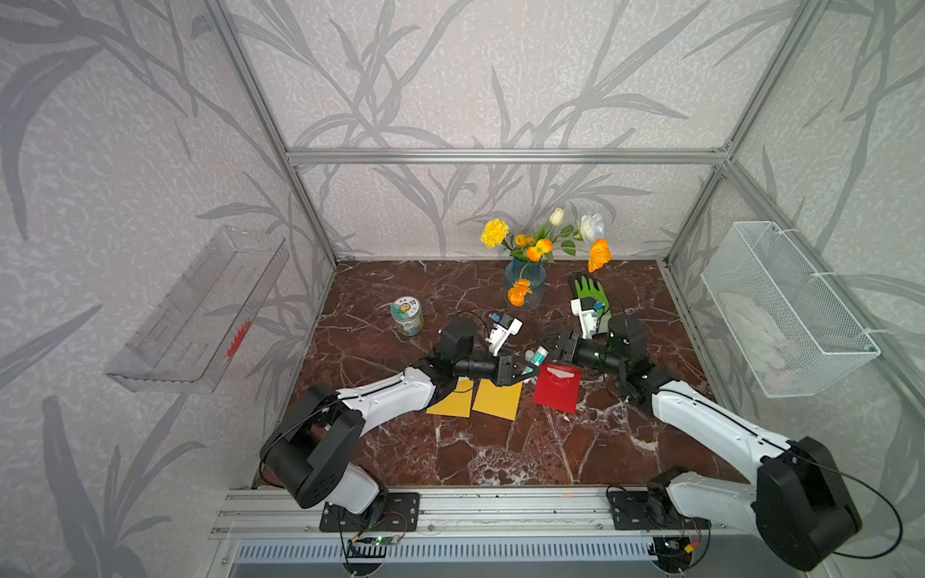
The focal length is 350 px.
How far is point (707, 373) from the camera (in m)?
0.986
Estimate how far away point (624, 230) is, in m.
1.199
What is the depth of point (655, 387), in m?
0.600
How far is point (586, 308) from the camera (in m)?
0.751
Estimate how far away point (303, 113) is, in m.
0.887
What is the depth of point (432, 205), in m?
1.111
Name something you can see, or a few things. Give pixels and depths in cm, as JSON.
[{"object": "blue textured glass vase", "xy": [534, 271], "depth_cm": 101.4}, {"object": "artificial flower bouquet", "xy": [589, 236], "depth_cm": 83.2}, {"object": "aluminium base rail", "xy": [234, 512], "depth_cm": 76.2}, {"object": "white cloth in basket", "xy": [754, 330], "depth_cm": 78.3}]
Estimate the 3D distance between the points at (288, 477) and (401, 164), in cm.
81.3
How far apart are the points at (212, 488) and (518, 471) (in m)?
0.644
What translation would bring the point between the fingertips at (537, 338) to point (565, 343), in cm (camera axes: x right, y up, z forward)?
4.5, 0.1, -8.5
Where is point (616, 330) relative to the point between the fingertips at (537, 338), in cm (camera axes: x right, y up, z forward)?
12.0, 3.6, -15.4
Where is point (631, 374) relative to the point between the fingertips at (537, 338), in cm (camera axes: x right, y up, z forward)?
15.4, -4.9, -13.8
